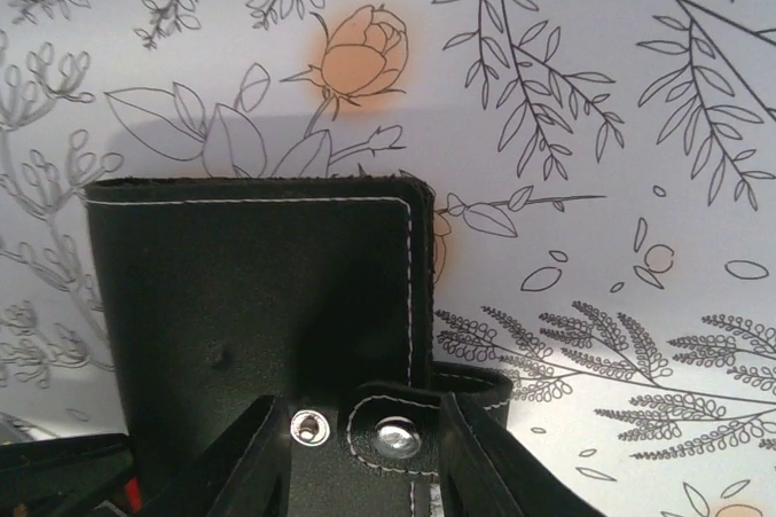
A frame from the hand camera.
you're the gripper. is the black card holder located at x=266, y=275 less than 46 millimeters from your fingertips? yes
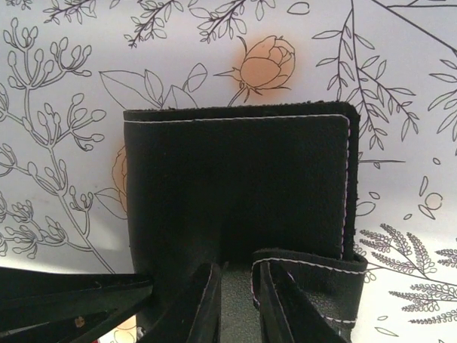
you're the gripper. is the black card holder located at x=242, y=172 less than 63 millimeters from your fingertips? yes
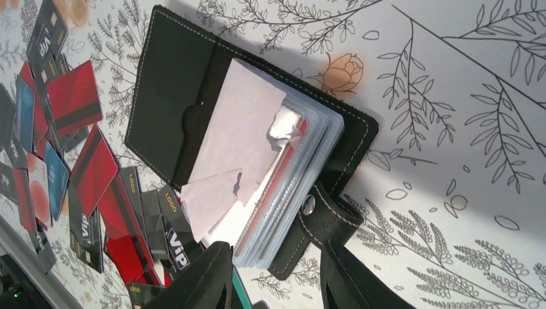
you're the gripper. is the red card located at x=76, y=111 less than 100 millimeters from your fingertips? no
